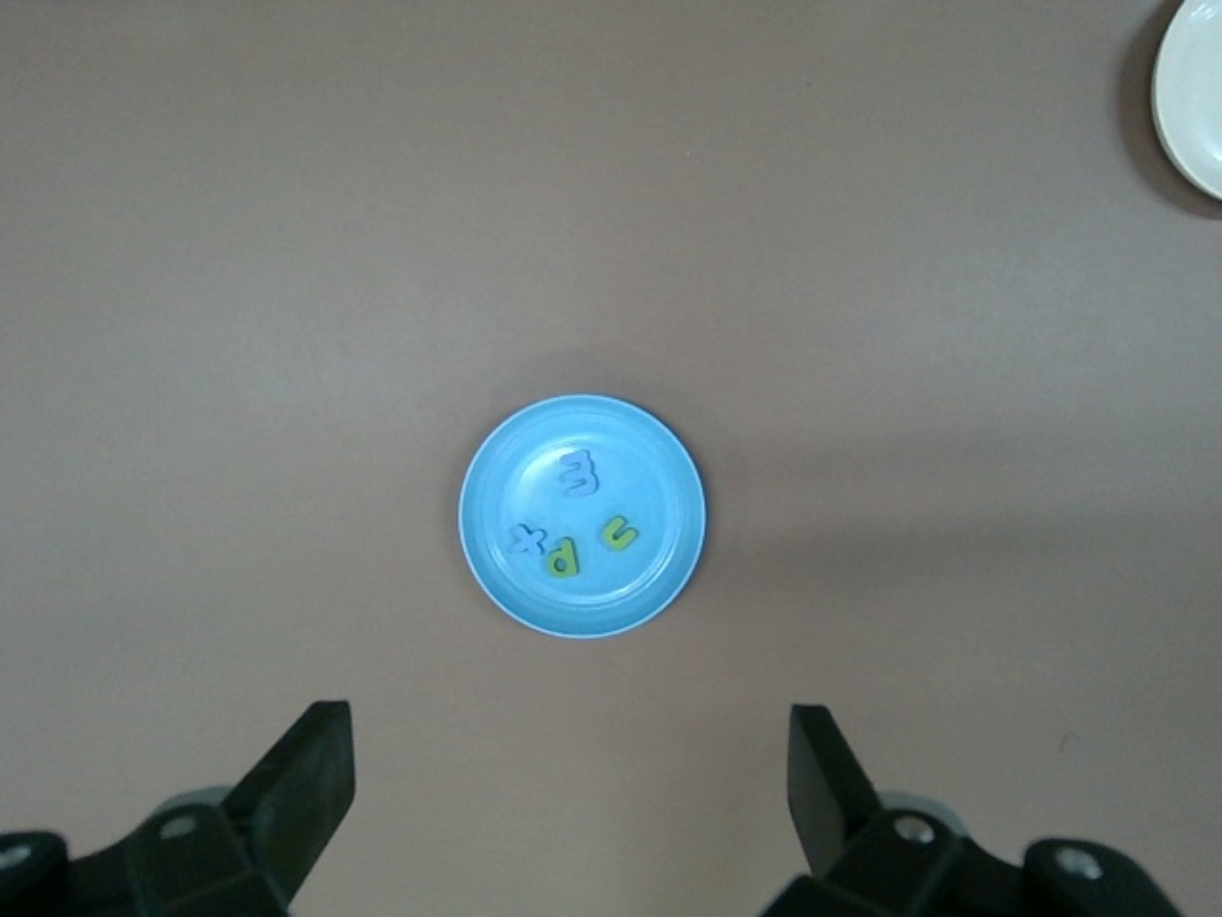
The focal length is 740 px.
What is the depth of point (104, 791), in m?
0.646
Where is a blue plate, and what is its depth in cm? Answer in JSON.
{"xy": [583, 495], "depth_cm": 61.8}
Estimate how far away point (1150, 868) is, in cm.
65.5
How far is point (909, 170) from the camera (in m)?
0.603
